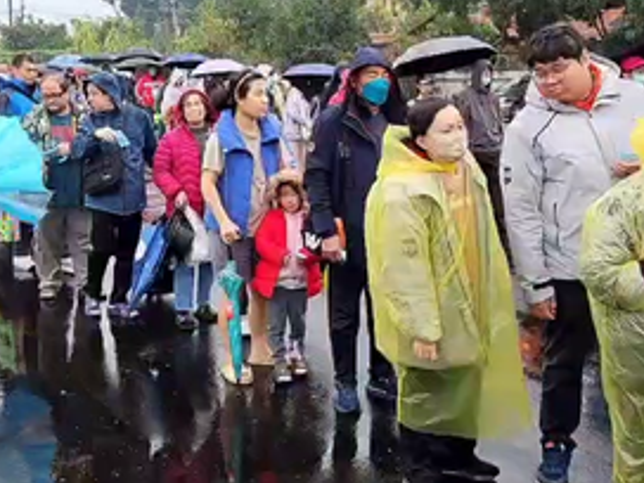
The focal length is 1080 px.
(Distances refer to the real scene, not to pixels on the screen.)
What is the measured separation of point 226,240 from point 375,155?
0.99m

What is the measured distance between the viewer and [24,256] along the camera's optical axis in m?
8.38

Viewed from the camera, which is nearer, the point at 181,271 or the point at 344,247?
the point at 344,247

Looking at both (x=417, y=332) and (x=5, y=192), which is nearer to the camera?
(x=417, y=332)

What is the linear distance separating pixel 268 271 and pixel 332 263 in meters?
0.51

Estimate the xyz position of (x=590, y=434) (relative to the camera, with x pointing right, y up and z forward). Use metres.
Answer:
(1.19, -0.85, 4.88)

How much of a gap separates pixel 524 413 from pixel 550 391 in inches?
5.0

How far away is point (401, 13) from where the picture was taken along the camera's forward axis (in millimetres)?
37678

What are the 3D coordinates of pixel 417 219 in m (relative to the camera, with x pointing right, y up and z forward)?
(0.34, 0.08, 3.81)

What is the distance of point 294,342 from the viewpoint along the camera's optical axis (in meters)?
5.73

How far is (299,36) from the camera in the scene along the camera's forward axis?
29.5m

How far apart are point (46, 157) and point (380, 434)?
340cm

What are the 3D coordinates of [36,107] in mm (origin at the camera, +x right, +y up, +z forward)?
(-2007, 940, 7473)

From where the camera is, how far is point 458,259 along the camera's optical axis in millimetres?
3882

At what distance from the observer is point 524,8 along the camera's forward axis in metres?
28.7

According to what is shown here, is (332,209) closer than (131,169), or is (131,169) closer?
(332,209)

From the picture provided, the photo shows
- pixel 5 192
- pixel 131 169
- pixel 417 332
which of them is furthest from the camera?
pixel 5 192

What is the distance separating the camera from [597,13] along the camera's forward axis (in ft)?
88.1

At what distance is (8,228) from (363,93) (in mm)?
4931

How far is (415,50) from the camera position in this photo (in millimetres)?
5743

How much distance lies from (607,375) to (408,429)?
94 cm

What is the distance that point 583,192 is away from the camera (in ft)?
12.8

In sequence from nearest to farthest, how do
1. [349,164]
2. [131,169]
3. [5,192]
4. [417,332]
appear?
[417,332]
[349,164]
[131,169]
[5,192]
